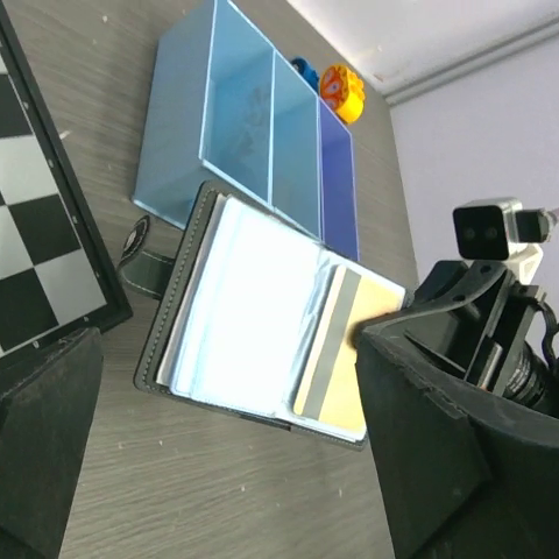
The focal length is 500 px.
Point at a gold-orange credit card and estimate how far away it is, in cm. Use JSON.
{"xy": [361, 299], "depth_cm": 28.6}
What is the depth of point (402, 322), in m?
0.295
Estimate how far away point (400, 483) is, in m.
0.110
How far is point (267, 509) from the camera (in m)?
0.413
